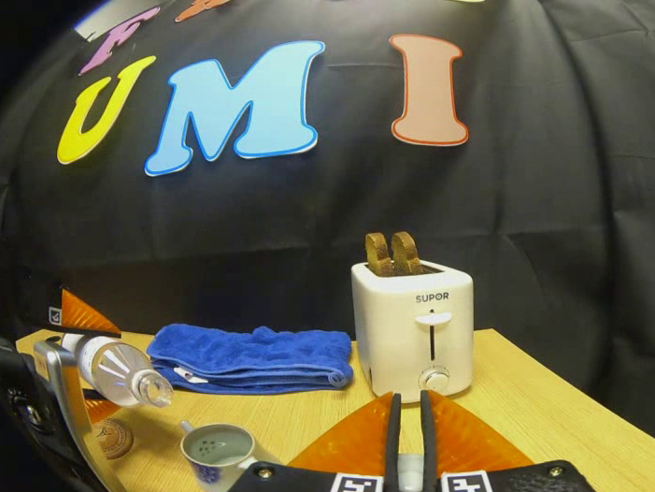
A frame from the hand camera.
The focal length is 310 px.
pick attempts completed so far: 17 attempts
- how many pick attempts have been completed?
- 17 attempts
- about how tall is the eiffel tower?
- about 330 meters
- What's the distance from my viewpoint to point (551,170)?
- Approximately 43.6 centimetres
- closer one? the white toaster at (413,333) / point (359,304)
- The white toaster at (413,333)
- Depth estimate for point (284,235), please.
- Approximately 51.3 centimetres
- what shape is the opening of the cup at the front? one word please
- round
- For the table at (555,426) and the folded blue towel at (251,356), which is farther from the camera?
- The folded blue towel
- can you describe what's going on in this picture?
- a robot gripper with orange fingers is over a light wooden table that has a white toaster with bread sticking out, a blue towel, a cup and a clear bottle on it. behind the table is a black cloth backdrop with big colorful letters on it.
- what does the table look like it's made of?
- it looks like it's made of light-colored wood.
